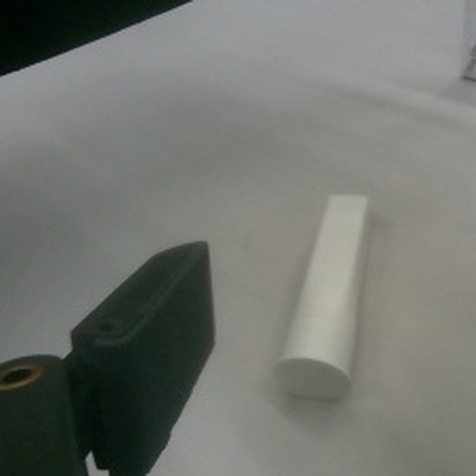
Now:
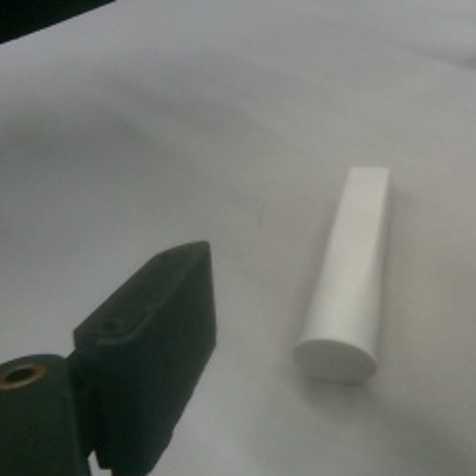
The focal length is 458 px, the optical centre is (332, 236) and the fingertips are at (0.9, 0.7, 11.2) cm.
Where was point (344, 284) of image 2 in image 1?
[321, 306]
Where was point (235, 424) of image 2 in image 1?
[219, 439]
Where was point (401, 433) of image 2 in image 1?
[376, 446]
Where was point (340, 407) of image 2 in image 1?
[319, 423]
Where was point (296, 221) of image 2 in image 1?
[280, 246]
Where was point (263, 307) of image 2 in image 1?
[247, 328]
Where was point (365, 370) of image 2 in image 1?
[342, 387]
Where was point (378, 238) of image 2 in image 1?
[355, 263]
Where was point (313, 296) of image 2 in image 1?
[293, 318]
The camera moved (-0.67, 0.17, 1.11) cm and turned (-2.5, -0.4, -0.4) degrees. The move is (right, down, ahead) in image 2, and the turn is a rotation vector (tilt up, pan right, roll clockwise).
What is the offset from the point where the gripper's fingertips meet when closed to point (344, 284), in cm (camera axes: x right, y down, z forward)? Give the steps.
Match in image 1: (321, 306)
Lens distortion: small
Without the rotation = (321, 306) rotated by (2.5, 0.4, 0.4) degrees = (324, 286)
Shift in x = 324 - 344 = -20 px
Pixels from centre = 324 - 332 = -8 px
Depth = (focal length * move right - pixels from centre * move ahead) / shift = (458 * (-0.67) - (-8) * 1.11) / (-20) = (-306.86 - (-8.88)) / (-20) = -297.98 / (-20) = 14.9 cm
Right of the camera = (x - centre x) * depth / focal length = (344 - 332) * 14.9 / 458 = 0.4 cm
Down from the camera = (y - centre y) * depth / focal length = (284 - 236) * 14.9 / 458 = 1.6 cm
From the fingertips = (right, down, depth) - fingertips = (0.4, 1.6, 14.9) - (0.9, 0.7, 11.2) = (-0.5, 0.9, 3.7) cm
Would the fingertips close on that exact spot? no
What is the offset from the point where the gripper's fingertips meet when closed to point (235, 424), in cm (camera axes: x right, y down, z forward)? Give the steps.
Match in image 1: (219, 439)
Lens distortion: small
Without the rotation = (219, 439) rotated by (2.5, 0.4, 0.4) degrees = (223, 414)
Shift in x = 223 - 235 = -12 px
Pixels from centre = 223 - 332 = -109 px
Depth = (focal length * move right - pixels from centre * move ahead) / shift = (458 * (-0.67) - (-109) * 1.11) / (-12) = (-306.86 - (-120.99)) / (-12) = -185.87 / (-12) = 15.5 cm
Right of the camera = (x - centre x) * depth / focal length = (235 - 332) * 15.5 / 458 = -3.3 cm
Down from the camera = (y - centre y) * depth / focal length = (424 - 236) * 15.5 / 458 = 6.4 cm
From the fingertips = (right, down, depth) - fingertips = (-3.3, 6.4, 15.5) - (0.9, 0.7, 11.2) = (-4.2, 5.7, 4.3) cm
Would the fingertips close on that exact spot? no
